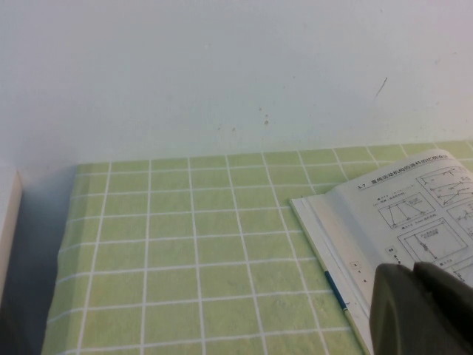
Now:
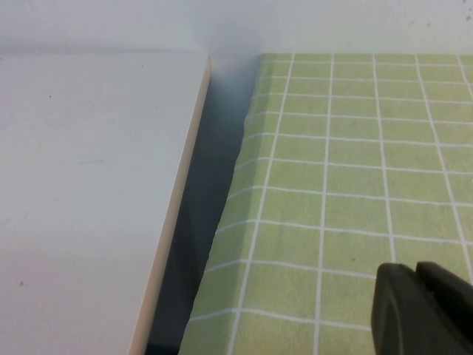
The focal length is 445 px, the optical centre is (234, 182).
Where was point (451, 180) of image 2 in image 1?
[260, 304]
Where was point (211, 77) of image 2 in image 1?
[24, 190]
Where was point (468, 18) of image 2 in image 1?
[266, 122]
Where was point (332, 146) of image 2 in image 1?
[150, 279]
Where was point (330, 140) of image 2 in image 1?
[148, 273]
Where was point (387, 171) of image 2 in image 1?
[203, 303]
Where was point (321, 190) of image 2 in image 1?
[138, 342]
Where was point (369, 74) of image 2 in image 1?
[186, 182]
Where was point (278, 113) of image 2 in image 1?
[94, 244]
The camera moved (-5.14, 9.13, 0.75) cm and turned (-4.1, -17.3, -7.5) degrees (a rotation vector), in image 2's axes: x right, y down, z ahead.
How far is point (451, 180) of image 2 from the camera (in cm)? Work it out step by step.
In image 1: (260, 304)
Lens distortion: small
Corrected for the turn = (260, 304) rotated by (4.1, 17.3, 7.5) degrees = (384, 288)
Shift in y = 288 − 180 = 108 px
Pixels from centre = 288 − 182 = 106 px
Depth = (focal length × move down − pixels from centre × move ahead) / shift = (445 × 9.13 − 106 × 0.75) / 108 = (4062.85 − 79.5) / 108 = 3983.35 / 108 = 36.9 cm
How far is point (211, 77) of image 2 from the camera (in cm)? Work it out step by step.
In image 1: (24, 190)
Lens distortion: small
Corrected for the turn = (24, 190) rotated by (4.1, 17.3, 7.5) degrees = (174, 142)
Shift in y = 142 − 77 = 65 px
Pixels from centre = 142 − 182 = -40 px
Depth = (focal length × move down − pixels from centre × move ahead) / shift = (445 × 9.13 − (-40) × 0.75) / 65 = (4062.85 − (-30)) / 65 = 4092.85 / 65 = 63.0 cm
